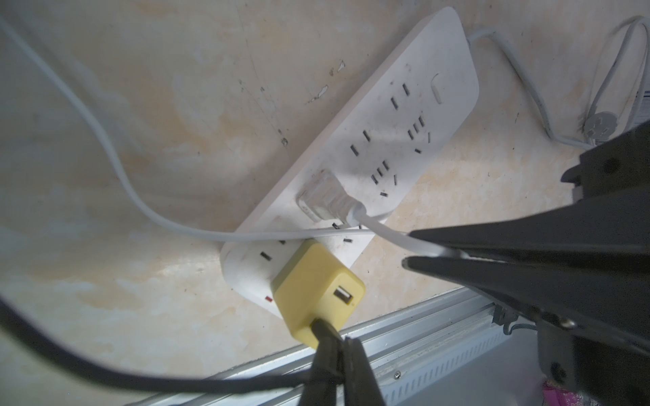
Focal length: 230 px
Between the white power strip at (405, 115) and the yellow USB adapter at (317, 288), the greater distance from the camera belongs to the white power strip.
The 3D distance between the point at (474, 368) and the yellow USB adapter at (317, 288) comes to 0.38 m.
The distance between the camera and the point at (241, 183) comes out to 0.14 m.
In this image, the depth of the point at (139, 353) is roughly 0.14 m.
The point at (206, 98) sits 0.12 m from the camera.
